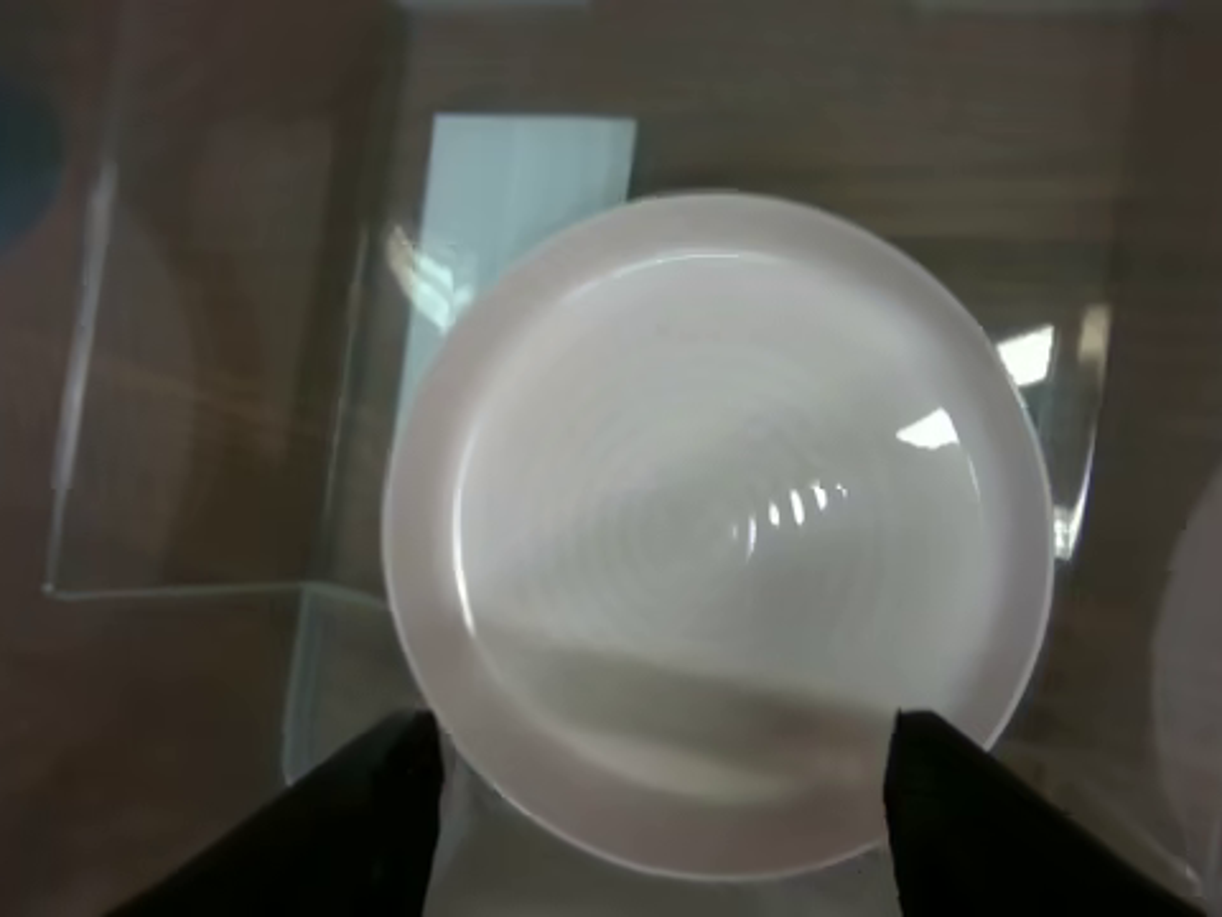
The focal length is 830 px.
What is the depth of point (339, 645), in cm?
29.4
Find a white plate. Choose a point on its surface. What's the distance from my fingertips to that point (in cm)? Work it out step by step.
Where the fingertips would meet: at (647, 758), depth ≈ 9.5 cm
White plate: at (721, 520), depth ≈ 24.3 cm
Forward = object depth - fingertip depth = 24.3 - 9.5 = 14.8 cm
Right of the fingertips ≈ 2.1 cm
Down from the fingertips ≈ -1.6 cm
Distance = sqrt(forward^2 + right^2 + down^2) = sqrt(14.8^2 + 2.1^2 + (-1.6)^2) = 15.0 cm
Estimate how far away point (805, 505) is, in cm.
23.6
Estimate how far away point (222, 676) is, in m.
0.307
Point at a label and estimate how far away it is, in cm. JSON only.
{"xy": [518, 179], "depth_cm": 27.9}
